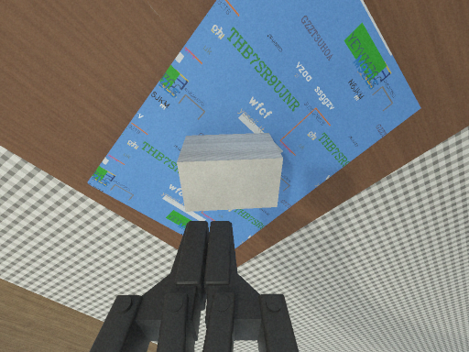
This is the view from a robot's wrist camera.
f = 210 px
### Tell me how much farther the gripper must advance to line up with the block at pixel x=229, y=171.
5.0 centimeters

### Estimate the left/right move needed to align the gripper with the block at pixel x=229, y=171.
Right 0.8 centimeters

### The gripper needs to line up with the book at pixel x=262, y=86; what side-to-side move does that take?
Right 3.1 centimeters

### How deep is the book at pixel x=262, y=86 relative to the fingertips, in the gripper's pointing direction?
9.8 centimeters

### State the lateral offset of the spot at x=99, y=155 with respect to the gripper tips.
Left 10.5 centimeters

